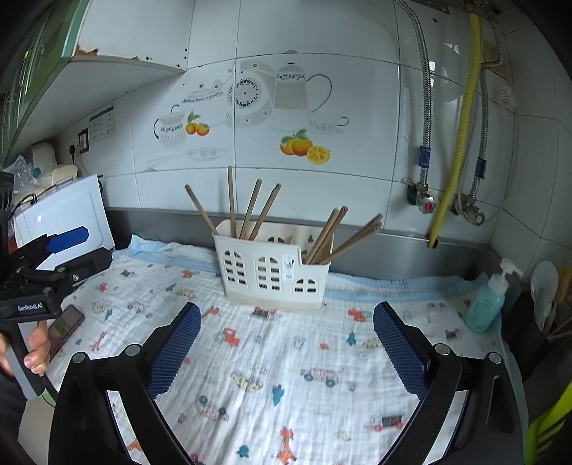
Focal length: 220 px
Seen from the camera, the point at column 343, row 137 lies at a depth of 37.9 cm.
The nearer to the camera, of the point at column 338, row 216 and the holder located at column 271, row 271, is the point at column 338, row 216.
The estimated distance from the holder located at column 271, row 271 to the point at column 338, row 216 is 15.5 cm.
Looking through the camera, the point at column 360, row 191 is about 42.2 cm away.
The camera's distance to the point at column 317, row 366 comes out to 29.1 cm.
